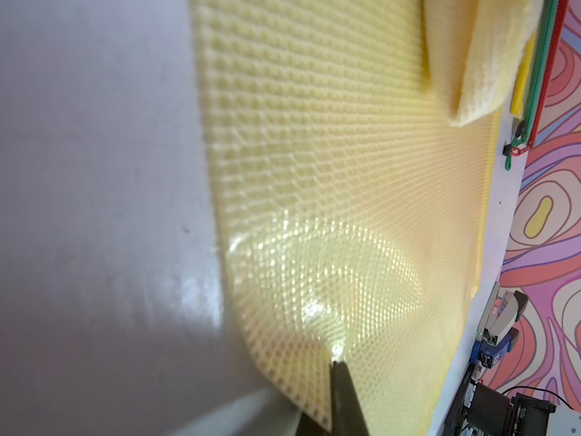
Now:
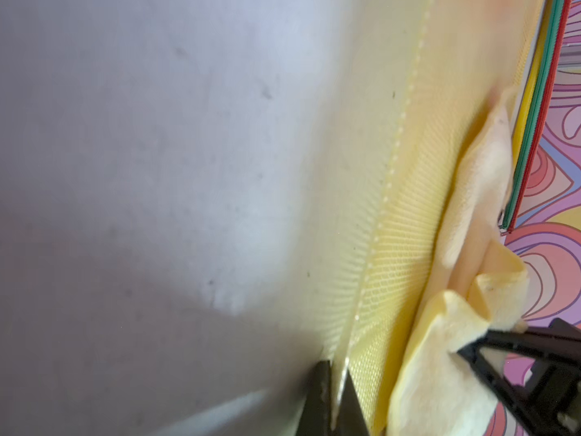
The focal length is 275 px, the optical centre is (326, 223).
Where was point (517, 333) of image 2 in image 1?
moved
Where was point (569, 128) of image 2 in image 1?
out of view
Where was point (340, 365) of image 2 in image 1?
moved
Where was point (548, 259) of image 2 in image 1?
[577, 174]
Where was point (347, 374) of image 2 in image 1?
moved
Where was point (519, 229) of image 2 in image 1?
[540, 146]
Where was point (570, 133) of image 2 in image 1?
out of view
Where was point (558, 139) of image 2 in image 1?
out of view
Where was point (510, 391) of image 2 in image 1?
moved
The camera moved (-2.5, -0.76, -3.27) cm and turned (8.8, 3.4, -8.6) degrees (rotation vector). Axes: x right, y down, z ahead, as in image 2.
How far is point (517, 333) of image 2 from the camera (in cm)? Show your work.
Same point in image 1: it moved, so can't triangulate
Estimated depth ≈ 17.6 cm
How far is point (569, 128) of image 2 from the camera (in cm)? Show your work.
Same point in image 1: out of view, so can't triangulate
Estimated depth ≈ 62.3 cm
